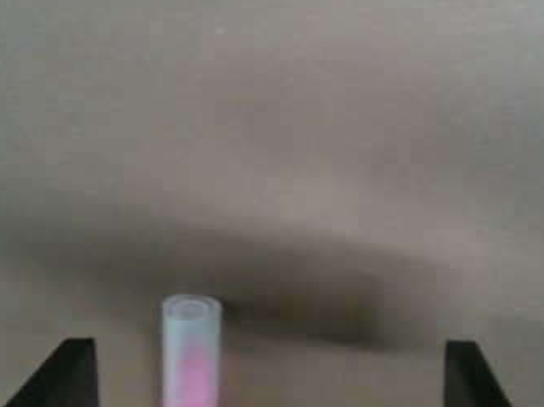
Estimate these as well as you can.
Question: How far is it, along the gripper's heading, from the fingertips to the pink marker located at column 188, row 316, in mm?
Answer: 5 mm.

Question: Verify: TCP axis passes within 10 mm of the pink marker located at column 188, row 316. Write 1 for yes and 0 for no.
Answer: 0

